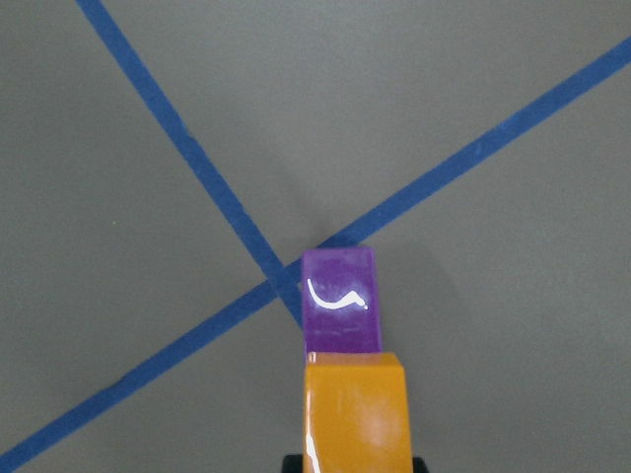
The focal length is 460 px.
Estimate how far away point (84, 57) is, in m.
0.219
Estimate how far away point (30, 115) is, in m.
0.221
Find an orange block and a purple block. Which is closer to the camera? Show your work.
Orange block: pixel (356, 394), depth ≈ 14.1 cm
Purple block: pixel (340, 301), depth ≈ 18.3 cm
Compare the depths: 14.1 < 18.3
Closer to the camera: orange block
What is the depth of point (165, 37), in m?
0.216
